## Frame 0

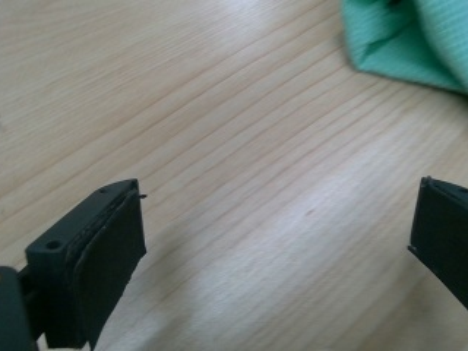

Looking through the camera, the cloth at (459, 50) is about 12.6 cm away.
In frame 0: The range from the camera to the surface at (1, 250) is 12.1 cm.
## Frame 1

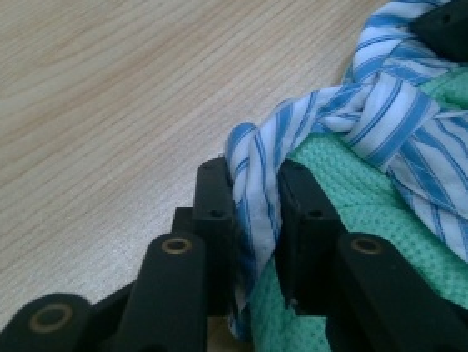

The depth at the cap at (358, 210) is 9.4 cm.
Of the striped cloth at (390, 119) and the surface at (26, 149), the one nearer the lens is the striped cloth at (390, 119).
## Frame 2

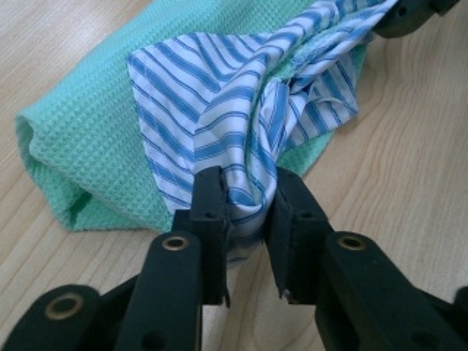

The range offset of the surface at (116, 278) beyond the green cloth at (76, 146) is 2.8 cm.
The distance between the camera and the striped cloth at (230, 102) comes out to 10.1 cm.
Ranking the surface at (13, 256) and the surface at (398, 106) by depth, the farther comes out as the surface at (398, 106).
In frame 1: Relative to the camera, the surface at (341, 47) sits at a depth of 13.2 cm.
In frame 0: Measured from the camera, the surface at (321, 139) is 13.1 cm away.
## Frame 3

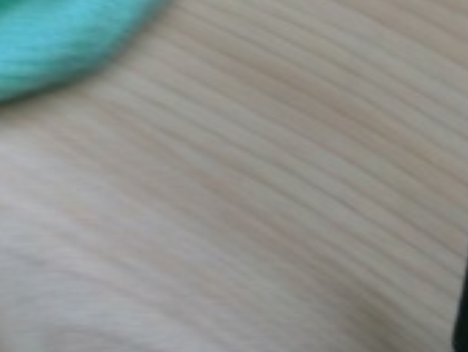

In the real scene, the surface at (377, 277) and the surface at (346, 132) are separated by 3.3 cm, point to point.
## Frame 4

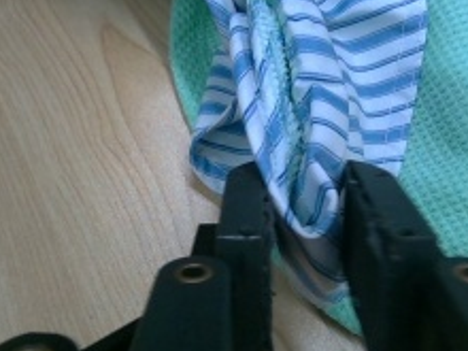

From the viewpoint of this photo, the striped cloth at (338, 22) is 12.8 cm away.
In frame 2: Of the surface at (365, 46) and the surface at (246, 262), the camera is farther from the surface at (365, 46).
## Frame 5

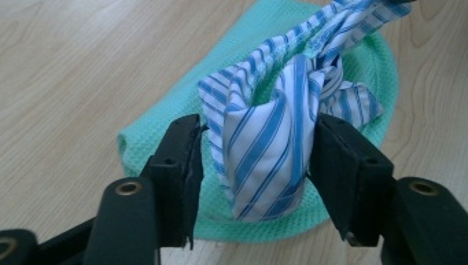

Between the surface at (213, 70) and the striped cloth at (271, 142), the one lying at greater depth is the surface at (213, 70).
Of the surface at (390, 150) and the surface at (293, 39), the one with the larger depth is the surface at (390, 150).
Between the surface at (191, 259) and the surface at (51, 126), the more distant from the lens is the surface at (51, 126).
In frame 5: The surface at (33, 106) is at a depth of 19.4 cm.
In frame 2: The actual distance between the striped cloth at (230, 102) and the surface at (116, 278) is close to 8.2 cm.
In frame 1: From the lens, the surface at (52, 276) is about 10.3 cm away.
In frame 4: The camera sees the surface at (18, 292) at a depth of 12.8 cm.
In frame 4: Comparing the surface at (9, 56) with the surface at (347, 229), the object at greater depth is the surface at (9, 56).
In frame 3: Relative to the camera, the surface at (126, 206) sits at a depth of 11.7 cm.
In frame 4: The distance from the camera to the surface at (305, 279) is 10.0 cm.
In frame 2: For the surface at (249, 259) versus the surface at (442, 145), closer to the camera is the surface at (249, 259).
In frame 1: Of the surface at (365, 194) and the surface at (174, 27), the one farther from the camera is the surface at (174, 27).
